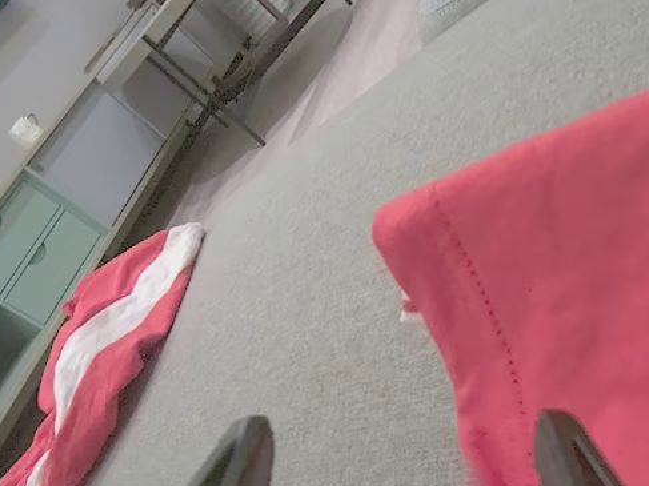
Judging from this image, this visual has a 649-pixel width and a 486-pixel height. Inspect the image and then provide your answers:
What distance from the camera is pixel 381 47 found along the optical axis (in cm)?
196.0

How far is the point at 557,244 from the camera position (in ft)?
0.401

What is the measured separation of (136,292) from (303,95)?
186.9 cm

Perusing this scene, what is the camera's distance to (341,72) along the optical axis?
211.8 cm

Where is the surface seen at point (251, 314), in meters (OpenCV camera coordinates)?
(-0.038, 0.038, 0.348)

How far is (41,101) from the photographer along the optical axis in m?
2.832

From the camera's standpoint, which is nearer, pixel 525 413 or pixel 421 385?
pixel 525 413

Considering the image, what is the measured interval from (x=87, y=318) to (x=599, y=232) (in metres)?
0.461

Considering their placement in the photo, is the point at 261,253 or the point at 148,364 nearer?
the point at 261,253

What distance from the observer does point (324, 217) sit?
0.355m

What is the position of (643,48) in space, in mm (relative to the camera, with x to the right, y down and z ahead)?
(106, -64, 224)

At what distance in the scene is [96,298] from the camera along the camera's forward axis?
544mm

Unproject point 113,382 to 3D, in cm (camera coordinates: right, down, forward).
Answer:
(-12.8, 8.6, 40.8)

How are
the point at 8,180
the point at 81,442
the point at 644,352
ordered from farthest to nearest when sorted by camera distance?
the point at 8,180
the point at 81,442
the point at 644,352

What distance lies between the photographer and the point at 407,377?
0.212 metres

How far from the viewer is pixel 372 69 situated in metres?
1.906

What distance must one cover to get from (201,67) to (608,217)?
3180mm

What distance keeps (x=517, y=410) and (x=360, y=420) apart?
3.82 inches

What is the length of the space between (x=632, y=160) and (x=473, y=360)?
50mm

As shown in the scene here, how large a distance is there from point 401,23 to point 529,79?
1.786 m

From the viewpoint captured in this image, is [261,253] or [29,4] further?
[29,4]

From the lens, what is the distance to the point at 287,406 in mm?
261

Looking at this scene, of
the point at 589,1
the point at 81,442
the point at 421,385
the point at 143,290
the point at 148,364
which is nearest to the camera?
the point at 421,385
